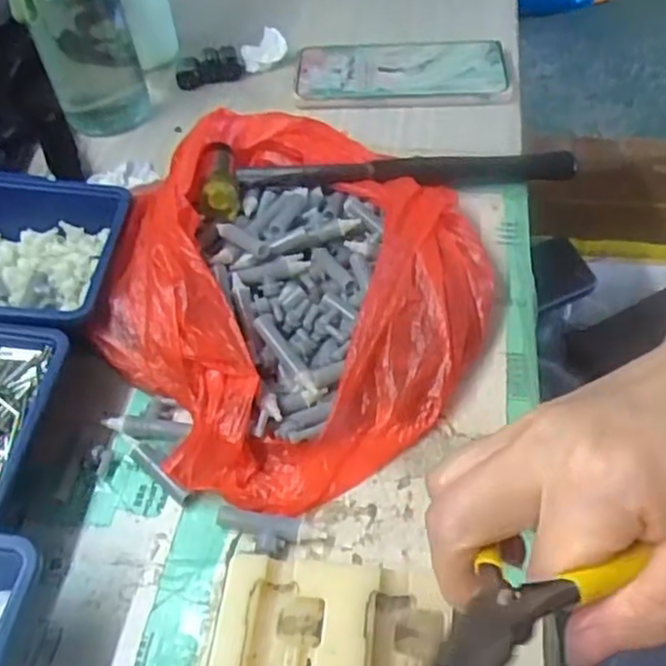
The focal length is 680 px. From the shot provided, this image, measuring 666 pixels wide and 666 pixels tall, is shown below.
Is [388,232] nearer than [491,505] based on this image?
No

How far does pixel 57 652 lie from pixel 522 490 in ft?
0.674

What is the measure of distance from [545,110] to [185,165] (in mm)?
1423

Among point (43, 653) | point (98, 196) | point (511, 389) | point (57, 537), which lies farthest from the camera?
point (98, 196)

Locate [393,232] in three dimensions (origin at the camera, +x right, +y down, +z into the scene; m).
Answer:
(0.032, -0.054, 0.365)

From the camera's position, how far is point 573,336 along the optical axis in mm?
711

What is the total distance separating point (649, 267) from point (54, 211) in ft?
2.076

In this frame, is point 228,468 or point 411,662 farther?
point 228,468

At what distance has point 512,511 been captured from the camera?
19.4 cm

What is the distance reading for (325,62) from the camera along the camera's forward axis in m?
0.532

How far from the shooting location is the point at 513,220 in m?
0.426

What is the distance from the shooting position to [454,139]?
1.748 feet

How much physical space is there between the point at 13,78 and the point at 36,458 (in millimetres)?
321

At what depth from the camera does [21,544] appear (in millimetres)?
259

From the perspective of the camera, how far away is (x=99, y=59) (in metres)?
0.487

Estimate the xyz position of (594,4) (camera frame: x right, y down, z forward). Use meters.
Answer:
(0.733, -0.923, 1.913)

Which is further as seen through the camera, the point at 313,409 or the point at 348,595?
the point at 313,409

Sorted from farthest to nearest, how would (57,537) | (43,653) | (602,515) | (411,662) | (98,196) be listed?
(98,196) → (57,537) → (43,653) → (411,662) → (602,515)

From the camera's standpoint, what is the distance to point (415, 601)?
0.263 m

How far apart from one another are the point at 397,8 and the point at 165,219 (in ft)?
1.182

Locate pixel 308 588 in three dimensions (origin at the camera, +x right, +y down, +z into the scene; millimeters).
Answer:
(-10, 100, 268)

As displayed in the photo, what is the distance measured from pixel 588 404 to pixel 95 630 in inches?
8.54

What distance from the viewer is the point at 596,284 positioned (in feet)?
2.481
